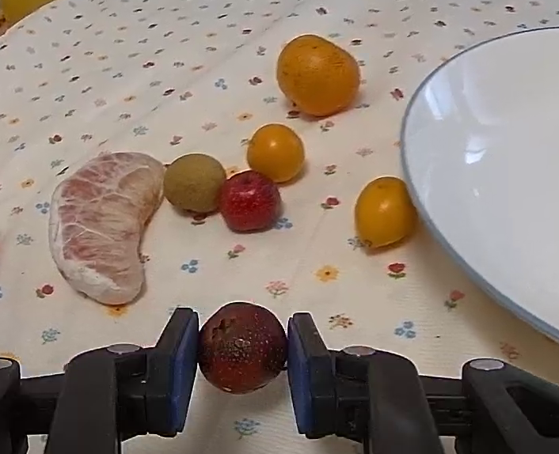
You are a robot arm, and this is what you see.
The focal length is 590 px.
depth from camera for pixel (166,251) 24.4 centimeters
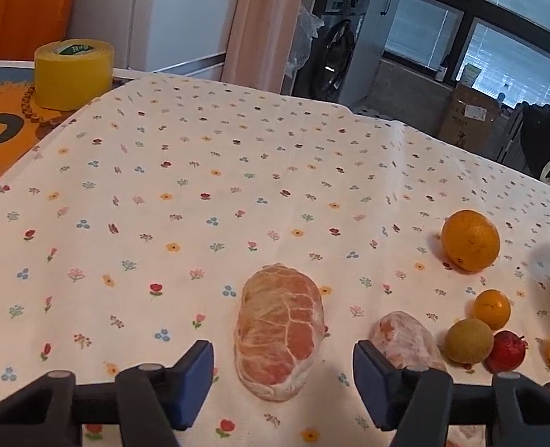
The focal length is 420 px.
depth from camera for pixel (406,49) 260.7 centimeters
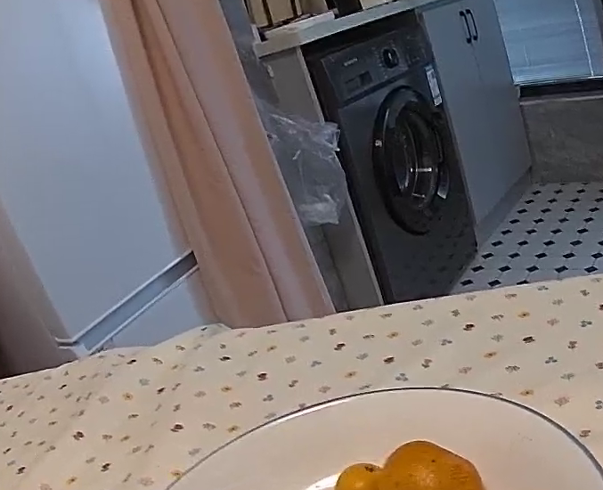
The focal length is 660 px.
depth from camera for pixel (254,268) 134.4 centimeters
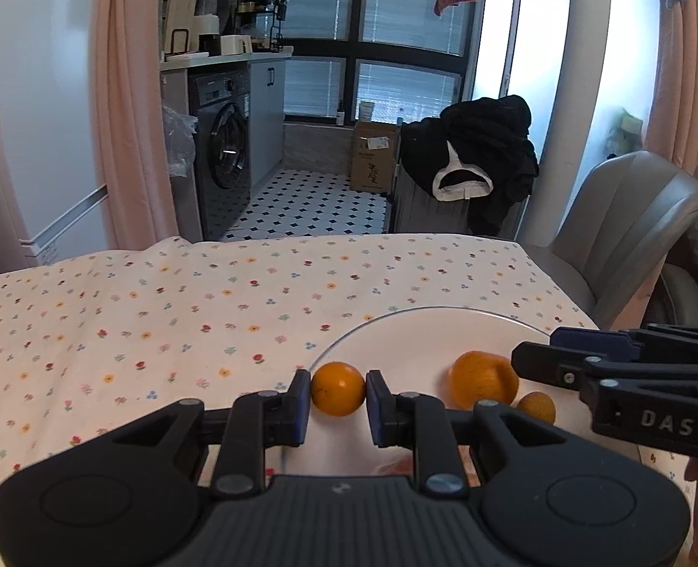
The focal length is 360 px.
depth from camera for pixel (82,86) 63.8 centimeters
